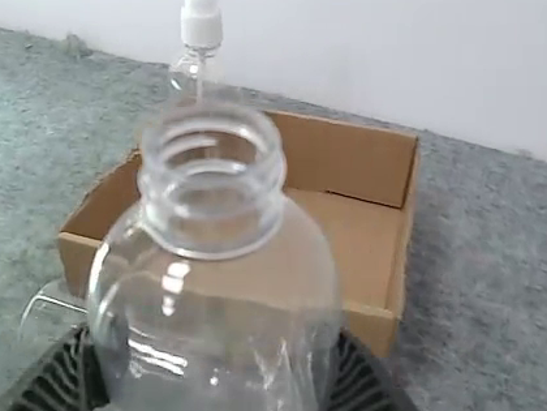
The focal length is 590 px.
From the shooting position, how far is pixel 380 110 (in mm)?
574

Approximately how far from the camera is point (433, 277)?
0.37 metres

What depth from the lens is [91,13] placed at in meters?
0.66

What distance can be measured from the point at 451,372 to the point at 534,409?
0.133 feet

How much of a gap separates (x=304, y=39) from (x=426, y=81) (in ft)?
0.40

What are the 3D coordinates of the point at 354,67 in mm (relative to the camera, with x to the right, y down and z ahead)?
(77, -131, 563)

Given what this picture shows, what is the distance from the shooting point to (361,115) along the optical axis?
58.4 centimetres

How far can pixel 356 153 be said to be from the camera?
0.42 meters

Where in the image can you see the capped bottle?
(201,16)

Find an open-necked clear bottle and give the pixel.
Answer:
[210, 277]

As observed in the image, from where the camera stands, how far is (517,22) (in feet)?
1.57

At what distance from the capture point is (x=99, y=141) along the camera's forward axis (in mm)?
456

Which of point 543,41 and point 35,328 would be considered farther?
point 543,41

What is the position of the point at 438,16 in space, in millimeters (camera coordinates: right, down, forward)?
(138, -159, 508)

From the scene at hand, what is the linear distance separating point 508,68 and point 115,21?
16.16 inches

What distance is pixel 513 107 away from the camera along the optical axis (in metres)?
0.52

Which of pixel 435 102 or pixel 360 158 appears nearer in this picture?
pixel 360 158

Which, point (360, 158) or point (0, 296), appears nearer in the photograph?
point (0, 296)

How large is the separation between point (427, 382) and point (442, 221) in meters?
0.14
